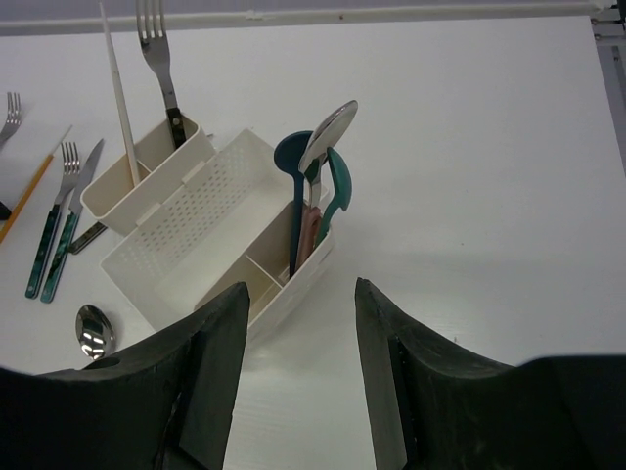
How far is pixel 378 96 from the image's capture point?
52.0 centimetres

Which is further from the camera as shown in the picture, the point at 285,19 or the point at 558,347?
the point at 285,19

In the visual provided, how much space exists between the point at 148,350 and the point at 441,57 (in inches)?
22.38

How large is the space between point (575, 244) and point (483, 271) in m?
0.11

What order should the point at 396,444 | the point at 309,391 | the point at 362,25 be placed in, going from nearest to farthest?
the point at 396,444 → the point at 309,391 → the point at 362,25

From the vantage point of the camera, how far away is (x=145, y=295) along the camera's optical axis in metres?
0.41

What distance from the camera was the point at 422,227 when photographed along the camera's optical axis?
1.454 feet

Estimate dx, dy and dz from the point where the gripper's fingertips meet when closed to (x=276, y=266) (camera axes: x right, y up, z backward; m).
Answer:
(-0.029, -0.007, -0.198)

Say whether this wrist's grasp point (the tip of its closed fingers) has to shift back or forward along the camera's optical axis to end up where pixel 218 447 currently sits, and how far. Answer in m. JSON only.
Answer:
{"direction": "back", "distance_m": 0.048}

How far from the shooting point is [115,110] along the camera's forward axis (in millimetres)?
565

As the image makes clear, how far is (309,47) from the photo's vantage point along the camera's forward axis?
56.8cm

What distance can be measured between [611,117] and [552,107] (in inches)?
2.68

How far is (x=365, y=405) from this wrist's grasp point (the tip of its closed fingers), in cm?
27.9

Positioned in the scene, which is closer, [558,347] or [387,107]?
[558,347]

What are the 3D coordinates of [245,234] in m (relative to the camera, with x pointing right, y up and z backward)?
(-0.082, 0.004, -0.459)

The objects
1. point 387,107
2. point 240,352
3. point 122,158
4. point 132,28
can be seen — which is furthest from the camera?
point 132,28

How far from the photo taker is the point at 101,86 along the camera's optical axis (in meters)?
0.59

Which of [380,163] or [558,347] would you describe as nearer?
[558,347]

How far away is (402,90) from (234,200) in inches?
10.62

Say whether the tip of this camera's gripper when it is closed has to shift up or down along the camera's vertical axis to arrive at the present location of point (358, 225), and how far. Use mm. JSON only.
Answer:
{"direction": "up", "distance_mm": 33}

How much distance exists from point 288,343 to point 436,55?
0.43m

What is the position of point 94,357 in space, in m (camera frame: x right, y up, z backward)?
(-0.239, -0.130, -0.414)

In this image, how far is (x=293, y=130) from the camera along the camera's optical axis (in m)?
0.52

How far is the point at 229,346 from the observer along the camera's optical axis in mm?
113

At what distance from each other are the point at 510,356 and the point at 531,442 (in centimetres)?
40.2

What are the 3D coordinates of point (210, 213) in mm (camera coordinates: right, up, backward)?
(-119, 27, -444)

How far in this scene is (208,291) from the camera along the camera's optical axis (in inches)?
11.68
